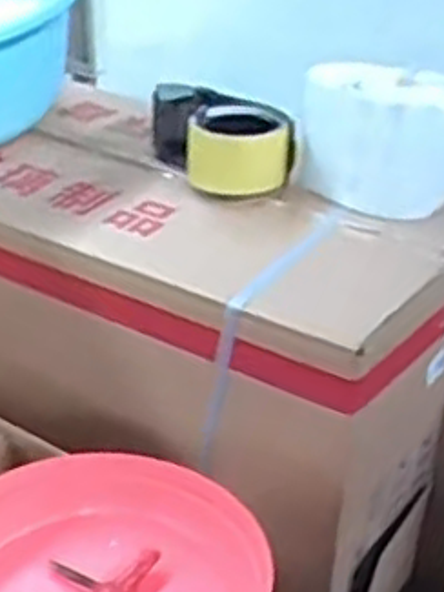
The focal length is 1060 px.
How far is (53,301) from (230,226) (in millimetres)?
167

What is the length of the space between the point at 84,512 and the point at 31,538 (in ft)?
0.14

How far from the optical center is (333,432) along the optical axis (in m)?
0.89

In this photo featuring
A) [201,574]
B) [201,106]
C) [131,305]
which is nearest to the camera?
[201,574]

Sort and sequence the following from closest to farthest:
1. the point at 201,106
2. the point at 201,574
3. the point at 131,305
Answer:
the point at 201,574
the point at 131,305
the point at 201,106

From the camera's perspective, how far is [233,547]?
0.73 meters

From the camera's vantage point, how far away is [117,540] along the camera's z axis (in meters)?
0.76

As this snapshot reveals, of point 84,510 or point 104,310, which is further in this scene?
point 104,310

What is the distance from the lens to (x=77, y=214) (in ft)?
3.09

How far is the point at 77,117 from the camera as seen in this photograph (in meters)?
1.11

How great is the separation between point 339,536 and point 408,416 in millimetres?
120

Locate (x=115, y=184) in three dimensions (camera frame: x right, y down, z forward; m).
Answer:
(-0.098, -0.101, 0.985)

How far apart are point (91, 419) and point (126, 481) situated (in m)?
0.21

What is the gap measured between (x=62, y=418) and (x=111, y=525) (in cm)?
25.9

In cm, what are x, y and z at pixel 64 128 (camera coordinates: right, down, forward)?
(-16.1, -16.9, 109.5)

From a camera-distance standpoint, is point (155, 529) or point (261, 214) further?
point (261, 214)

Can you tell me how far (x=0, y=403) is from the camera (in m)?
1.07

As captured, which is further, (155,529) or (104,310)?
(104,310)

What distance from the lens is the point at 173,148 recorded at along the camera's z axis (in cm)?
101.1

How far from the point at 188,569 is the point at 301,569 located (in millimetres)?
203

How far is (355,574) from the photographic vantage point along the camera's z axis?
915mm

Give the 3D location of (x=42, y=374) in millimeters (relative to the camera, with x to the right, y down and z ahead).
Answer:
(-170, 73, 992)

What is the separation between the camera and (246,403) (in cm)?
87.2
